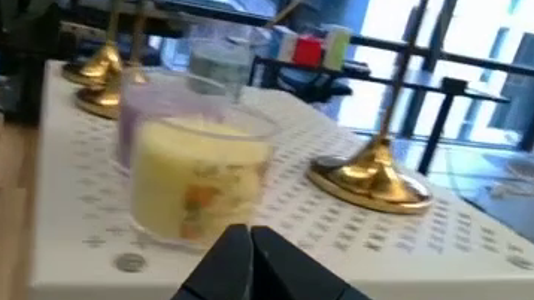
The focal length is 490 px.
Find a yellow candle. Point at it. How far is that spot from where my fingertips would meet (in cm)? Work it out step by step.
Where the fingertips would meet: at (257, 243), depth ≈ 10.9 cm
Yellow candle: at (199, 160), depth ≈ 15.7 cm
Forward = object depth − fingertip depth = 15.7 − 10.9 = 4.8 cm
Right of the fingertips ≈ -1.4 cm
Down from the fingertips ≈ -1.9 cm
Total distance = √(forward² + right² + down²) = √(4.8² + (-1.4)² + (-1.9)²) = 5.3 cm
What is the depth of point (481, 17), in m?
4.478
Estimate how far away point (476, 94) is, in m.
2.918
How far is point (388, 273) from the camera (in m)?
0.181
